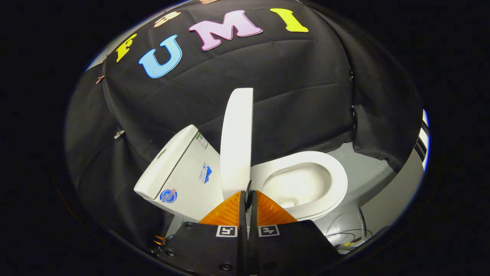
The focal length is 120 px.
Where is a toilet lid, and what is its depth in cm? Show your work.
Pixel: (235, 151)
Endpoints: (221, 142), (251, 144)
Size in pixels = sqrt((251 - 221)^2 + (144 - 142)^2) = 30 px
Actual size ≈ 3.5 cm
Depth = focal length * actual size / size in pixels = 120 * 3.5 / 30 = 14.0 cm
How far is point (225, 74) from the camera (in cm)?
62.6
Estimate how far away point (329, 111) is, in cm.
79.1
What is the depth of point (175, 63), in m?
0.538
